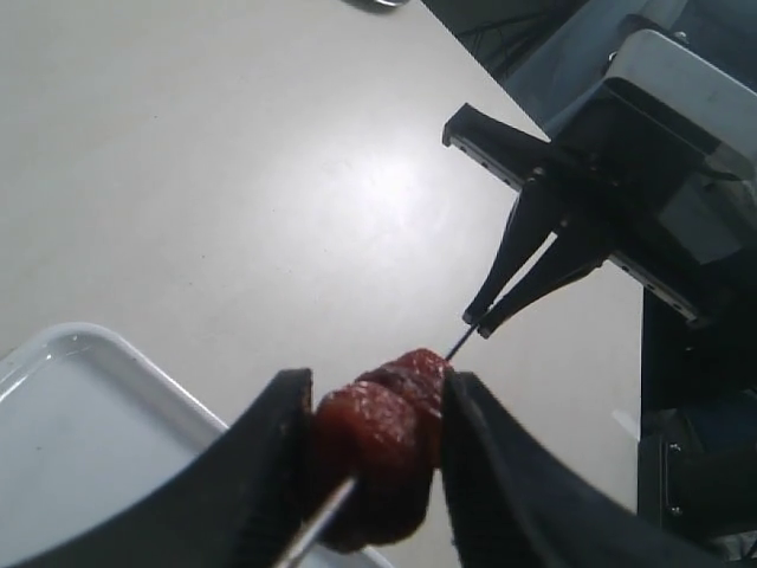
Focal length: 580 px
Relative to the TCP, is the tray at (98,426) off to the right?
no
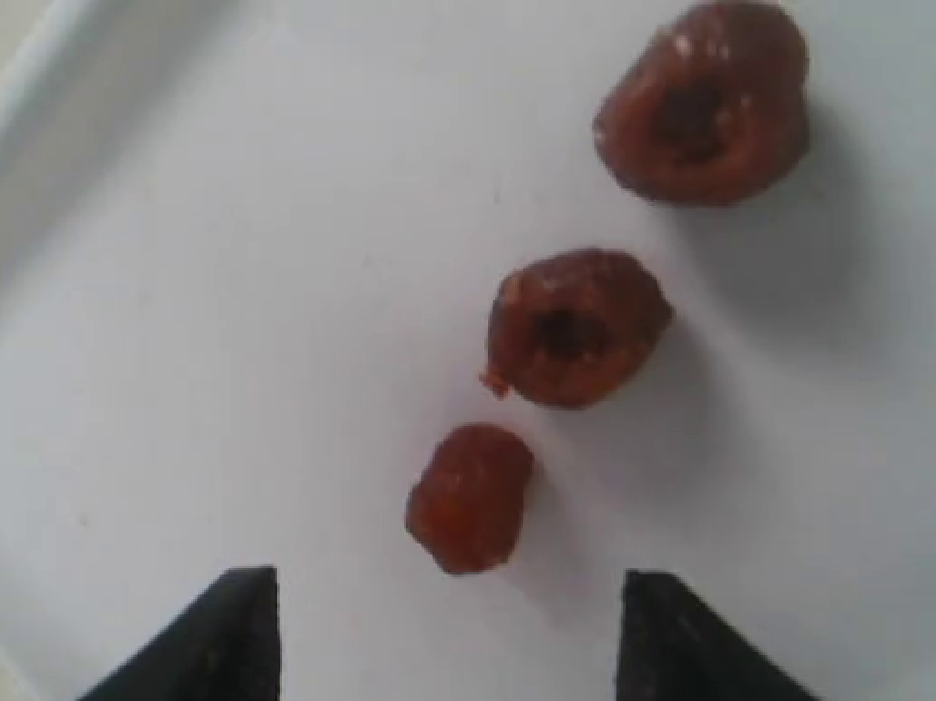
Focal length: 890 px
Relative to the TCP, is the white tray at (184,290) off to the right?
no
